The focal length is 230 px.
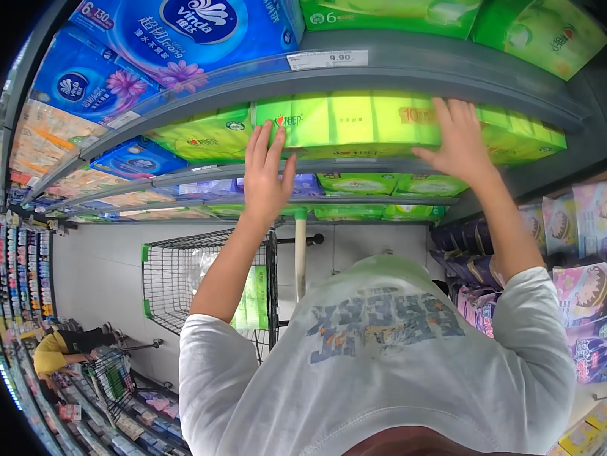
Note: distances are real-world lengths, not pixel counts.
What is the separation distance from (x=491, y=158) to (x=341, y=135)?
373 mm

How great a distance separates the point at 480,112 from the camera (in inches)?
11.01

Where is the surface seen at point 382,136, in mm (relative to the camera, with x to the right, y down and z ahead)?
(117, -139, 320)

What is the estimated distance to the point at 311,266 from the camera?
4.573ft

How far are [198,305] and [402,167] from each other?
1.942ft

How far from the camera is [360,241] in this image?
1478 millimetres

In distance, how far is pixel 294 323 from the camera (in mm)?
330

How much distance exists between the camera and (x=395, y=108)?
306mm

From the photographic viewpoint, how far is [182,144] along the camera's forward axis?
0.518 metres

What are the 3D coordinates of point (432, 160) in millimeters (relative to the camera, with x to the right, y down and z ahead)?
(197, -106, 311)

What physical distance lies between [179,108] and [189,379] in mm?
449

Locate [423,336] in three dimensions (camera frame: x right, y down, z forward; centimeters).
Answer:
(13.1, 12.3, 21.5)

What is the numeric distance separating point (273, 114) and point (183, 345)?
38.7 cm

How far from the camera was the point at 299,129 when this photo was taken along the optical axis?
345mm

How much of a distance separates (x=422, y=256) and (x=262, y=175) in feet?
4.333

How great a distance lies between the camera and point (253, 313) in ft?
2.899

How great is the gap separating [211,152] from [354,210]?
78.4cm

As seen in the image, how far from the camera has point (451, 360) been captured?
0.554ft
